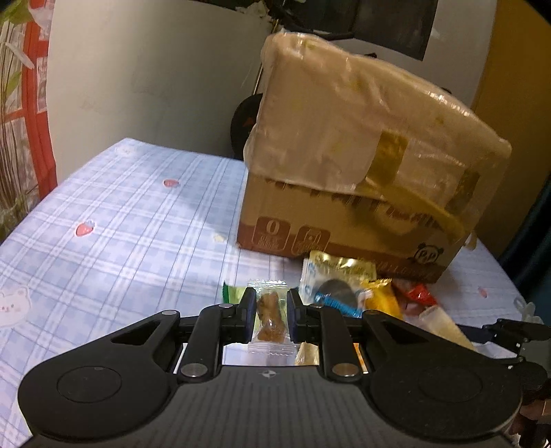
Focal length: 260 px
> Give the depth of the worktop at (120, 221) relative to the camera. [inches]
11.2 inches
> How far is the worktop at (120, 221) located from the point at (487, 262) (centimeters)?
68.9 centimeters
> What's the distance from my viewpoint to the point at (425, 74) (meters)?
0.905 meters
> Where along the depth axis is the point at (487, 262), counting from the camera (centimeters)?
41.4 centimeters
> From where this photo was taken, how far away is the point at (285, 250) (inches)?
11.4 inches
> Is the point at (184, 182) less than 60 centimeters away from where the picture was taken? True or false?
True
